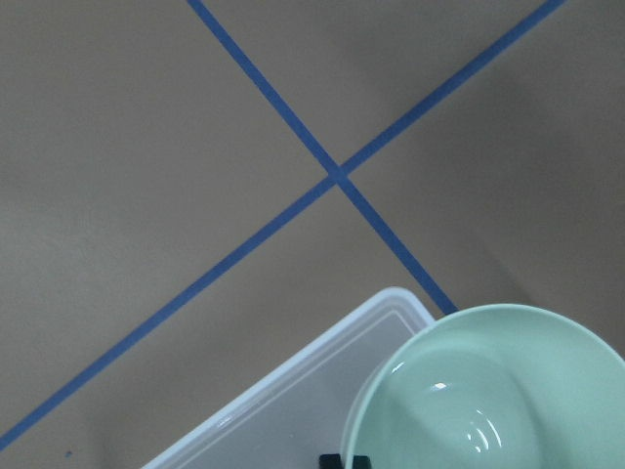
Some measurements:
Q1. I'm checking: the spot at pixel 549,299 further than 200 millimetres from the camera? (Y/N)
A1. Y

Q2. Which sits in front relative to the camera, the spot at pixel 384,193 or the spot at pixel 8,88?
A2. It's the spot at pixel 384,193.

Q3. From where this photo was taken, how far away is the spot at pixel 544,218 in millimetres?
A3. Its depth is about 329 millimetres.

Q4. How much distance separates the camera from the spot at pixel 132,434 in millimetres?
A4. About 366 millimetres from the camera.

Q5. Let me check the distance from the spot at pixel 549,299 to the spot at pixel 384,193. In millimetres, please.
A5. About 140 millimetres apart.

